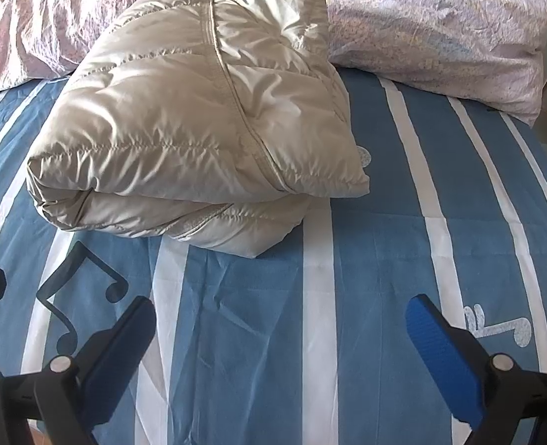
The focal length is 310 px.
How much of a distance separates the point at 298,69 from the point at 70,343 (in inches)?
12.00

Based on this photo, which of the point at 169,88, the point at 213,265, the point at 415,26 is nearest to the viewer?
the point at 169,88

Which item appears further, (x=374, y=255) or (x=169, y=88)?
(x=374, y=255)

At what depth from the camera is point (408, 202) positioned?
30.6 cm

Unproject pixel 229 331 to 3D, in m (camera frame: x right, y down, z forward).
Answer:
(-0.035, 0.086, 0.230)

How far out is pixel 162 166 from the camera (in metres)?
0.180

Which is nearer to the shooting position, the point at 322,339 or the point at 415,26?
the point at 322,339

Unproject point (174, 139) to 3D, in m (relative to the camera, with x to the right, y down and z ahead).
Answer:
(-0.061, -0.051, 0.177)

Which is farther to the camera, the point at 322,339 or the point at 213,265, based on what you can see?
the point at 213,265

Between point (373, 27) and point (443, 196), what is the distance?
264 millimetres

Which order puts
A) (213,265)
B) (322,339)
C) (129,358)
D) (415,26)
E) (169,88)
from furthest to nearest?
(415,26), (213,265), (322,339), (169,88), (129,358)

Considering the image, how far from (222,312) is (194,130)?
14.2 cm

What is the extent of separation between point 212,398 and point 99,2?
0.551 m

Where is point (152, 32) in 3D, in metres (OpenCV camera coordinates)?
(-0.107, -0.164, 0.214)

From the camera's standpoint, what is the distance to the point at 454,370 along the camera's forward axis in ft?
0.226

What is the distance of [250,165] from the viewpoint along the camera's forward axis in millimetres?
198

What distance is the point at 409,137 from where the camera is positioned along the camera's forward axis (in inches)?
14.29

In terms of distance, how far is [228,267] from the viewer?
25.9 cm

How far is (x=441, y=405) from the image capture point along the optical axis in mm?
196

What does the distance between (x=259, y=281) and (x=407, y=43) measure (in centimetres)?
39.5

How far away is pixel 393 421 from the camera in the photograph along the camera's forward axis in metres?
0.191

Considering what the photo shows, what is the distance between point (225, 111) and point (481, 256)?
0.957 feet

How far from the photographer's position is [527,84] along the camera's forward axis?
0.373m
